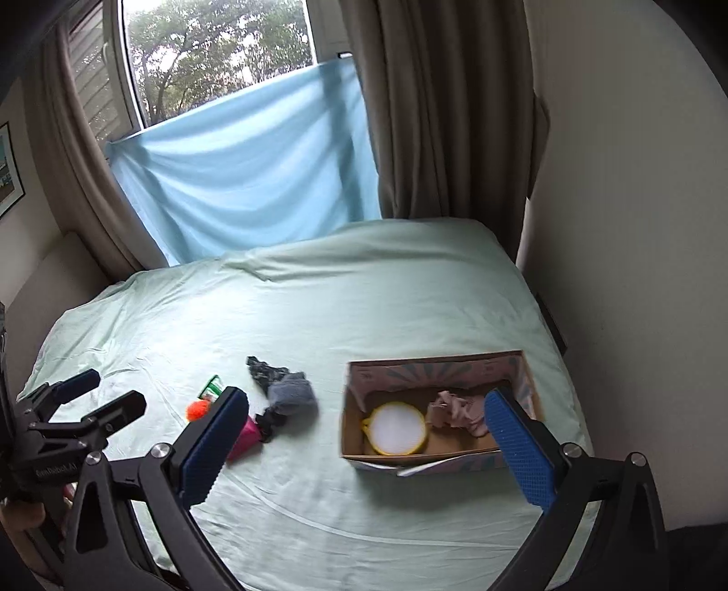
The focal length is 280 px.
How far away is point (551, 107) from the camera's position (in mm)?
501

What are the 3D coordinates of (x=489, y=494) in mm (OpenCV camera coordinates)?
(209, 307, 356)

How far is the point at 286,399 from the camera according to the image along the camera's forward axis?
49.0 centimetres

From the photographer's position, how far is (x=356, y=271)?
0.788 m

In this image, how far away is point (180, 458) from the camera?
63 millimetres

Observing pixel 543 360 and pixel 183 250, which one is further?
pixel 183 250

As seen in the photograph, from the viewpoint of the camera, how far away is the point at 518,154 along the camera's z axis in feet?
2.314

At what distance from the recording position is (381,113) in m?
0.659

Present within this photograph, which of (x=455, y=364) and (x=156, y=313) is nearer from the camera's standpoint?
(x=455, y=364)

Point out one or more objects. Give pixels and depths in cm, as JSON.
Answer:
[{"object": "orange ball", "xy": [196, 409], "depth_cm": 49.6}, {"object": "green packet", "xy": [212, 388], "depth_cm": 56.4}, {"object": "blue sheet", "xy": [246, 172], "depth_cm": 97.3}, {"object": "cardboard box", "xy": [350, 427], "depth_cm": 42.6}, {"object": "black patterned cloth", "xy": [262, 370], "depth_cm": 58.2}, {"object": "grey sock", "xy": [290, 391], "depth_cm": 50.2}]

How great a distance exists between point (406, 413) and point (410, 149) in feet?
2.359

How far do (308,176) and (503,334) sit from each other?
90.4 cm

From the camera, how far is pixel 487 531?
0.311 metres

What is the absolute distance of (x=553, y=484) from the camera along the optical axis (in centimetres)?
5.5

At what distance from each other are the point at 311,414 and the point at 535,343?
507mm

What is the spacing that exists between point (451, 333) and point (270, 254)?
61.6 cm

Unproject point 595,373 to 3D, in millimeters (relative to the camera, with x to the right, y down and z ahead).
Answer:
(630, 171, 549)

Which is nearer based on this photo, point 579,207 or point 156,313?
point 579,207
